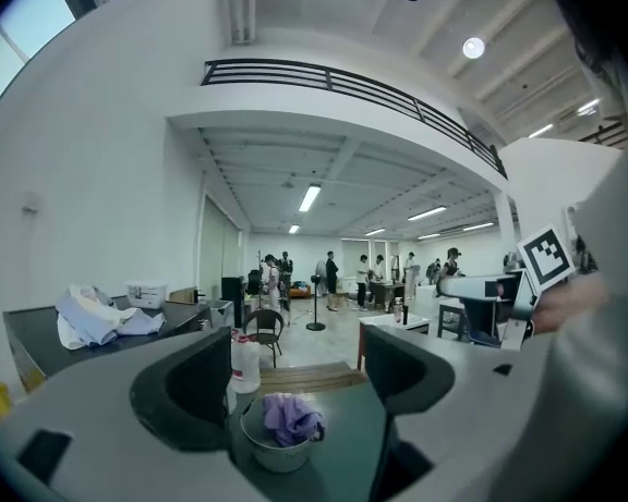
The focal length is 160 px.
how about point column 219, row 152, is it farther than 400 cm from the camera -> no
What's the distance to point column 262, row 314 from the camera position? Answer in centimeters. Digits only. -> 217
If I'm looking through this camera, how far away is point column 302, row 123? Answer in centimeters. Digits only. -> 140
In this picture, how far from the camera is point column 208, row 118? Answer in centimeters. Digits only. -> 114
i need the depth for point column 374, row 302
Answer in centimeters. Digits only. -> 487
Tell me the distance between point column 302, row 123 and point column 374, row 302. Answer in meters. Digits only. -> 4.91
